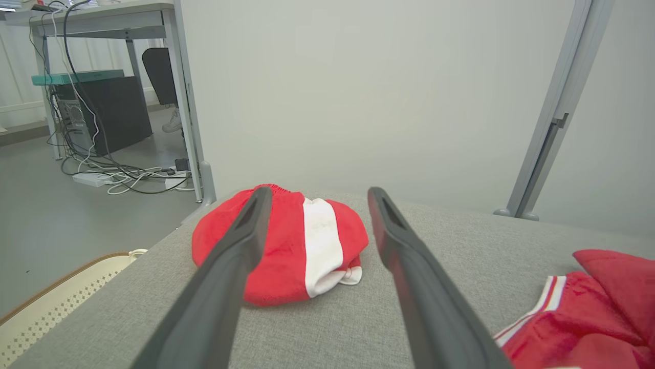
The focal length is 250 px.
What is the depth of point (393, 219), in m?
0.086
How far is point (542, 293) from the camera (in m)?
0.241
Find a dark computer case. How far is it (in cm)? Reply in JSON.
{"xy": [114, 95], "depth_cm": 149.6}
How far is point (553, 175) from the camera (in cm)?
59.6
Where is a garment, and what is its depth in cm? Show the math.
Pixel: (317, 237)
Opposite edges: (263, 305), (294, 192)
Span in pixels = sqrt((294 - 263)^2 + (305 - 192)^2) = 117 px
Actual span ≈ 12.9 cm
Depth = focal length * actual span / span in pixels = 250 * 12.9 / 117 = 27.6 cm
